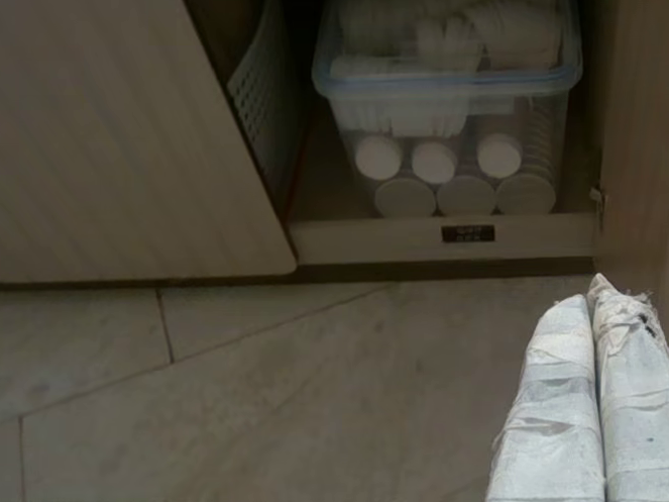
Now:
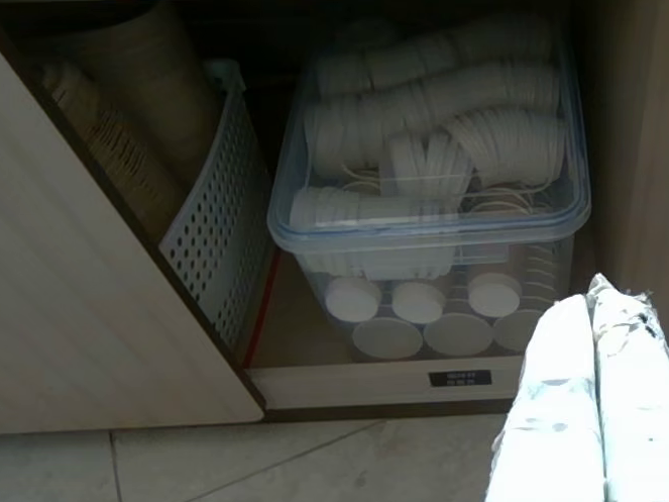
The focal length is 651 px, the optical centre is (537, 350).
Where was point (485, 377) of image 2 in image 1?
[489, 233]
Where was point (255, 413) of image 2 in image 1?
[290, 265]
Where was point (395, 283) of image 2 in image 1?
[415, 141]
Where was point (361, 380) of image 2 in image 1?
[382, 236]
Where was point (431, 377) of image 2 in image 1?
[443, 231]
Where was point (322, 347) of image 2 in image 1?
[347, 211]
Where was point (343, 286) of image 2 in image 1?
[371, 143]
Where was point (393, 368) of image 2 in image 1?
[410, 223]
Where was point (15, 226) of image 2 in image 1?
[116, 51]
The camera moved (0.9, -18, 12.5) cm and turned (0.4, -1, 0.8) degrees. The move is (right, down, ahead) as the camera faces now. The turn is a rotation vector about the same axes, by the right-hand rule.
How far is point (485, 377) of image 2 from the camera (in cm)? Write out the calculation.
Match in image 1: (489, 233)
Lens distortion: small
Corrected for the turn = (489, 233) rotated by (-0.4, 1, -0.8) degrees = (499, 238)
Parallax in y = 238 − 377 = -139 px
Pixels from centre = 238 − 350 = -112 px
Depth = (focal length × move down − pixels from centre × move ahead) ÷ parallax = (651 × (-18) − (-112) × 12.5) ÷ (-139) = (-11718 − (-1400)) ÷ (-139) = -10318 ÷ (-139) = 74.2 cm
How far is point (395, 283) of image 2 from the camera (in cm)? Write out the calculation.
Match in image 1: (415, 141)
Lens distortion: small
Corrected for the turn = (415, 141) rotated by (-0.4, 1, -0.8) degrees = (424, 148)
Parallax in y = 148 − 283 = -135 px
Pixels from centre = 148 − 350 = -202 px
Depth = (focal length × move down − pixels from centre × move ahead) ÷ parallax = (651 × (-18) − (-202) × 12.5) ÷ (-135) = (-11718 − (-2525)) ÷ (-135) = -9193 ÷ (-135) = 68.1 cm
